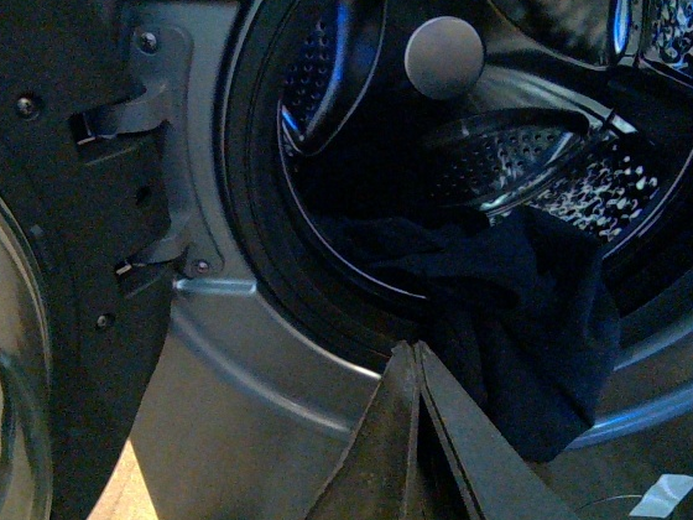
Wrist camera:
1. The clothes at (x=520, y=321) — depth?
39.2cm
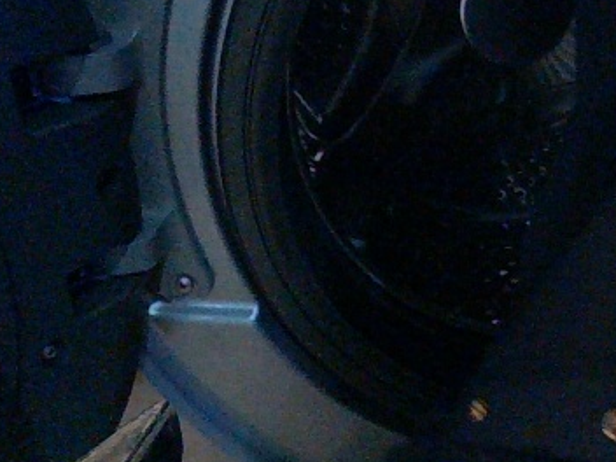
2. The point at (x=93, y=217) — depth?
30.2cm
